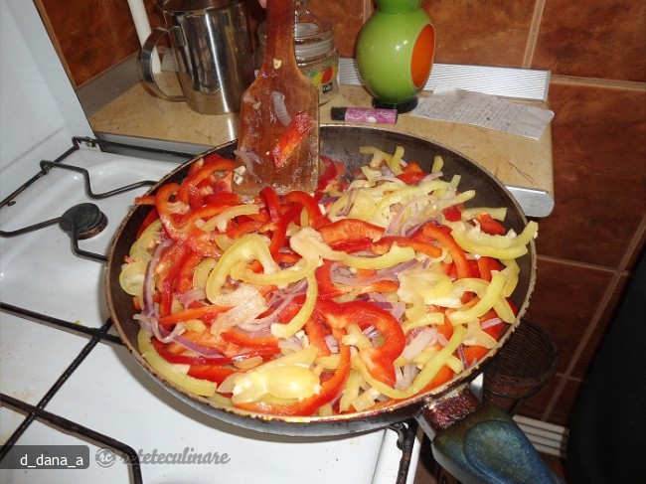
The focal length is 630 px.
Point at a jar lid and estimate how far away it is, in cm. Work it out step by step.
Pixel: (306, 35)
Edges: (257, 30), (333, 37)
Size in the image = √((333 − 257)² + (37 − 30)²) = 76 px
True size ≈ 8.5 cm
Depth = focal length × true size ÷ size in the image = 630 × 8.5 ÷ 76 = 70.5 cm
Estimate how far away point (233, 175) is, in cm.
56.3
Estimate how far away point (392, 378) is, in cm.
44.7
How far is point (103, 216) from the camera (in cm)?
63.8
